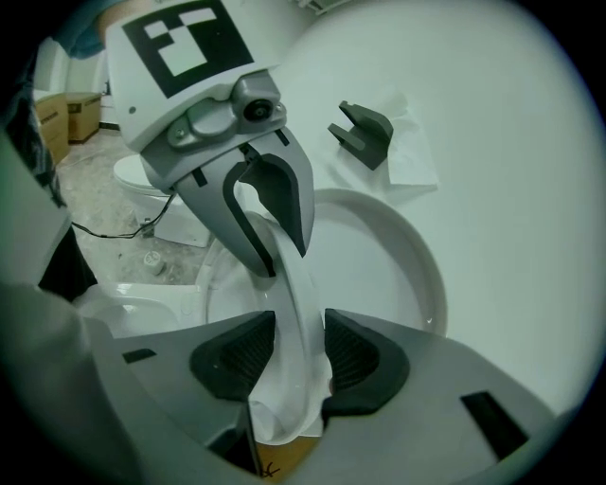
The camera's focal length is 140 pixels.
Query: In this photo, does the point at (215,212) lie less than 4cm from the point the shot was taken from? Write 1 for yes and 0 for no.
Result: 0
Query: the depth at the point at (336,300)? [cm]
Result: 19.2
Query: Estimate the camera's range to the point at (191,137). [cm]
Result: 5.8
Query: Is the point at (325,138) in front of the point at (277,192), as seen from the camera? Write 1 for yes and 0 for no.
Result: 0
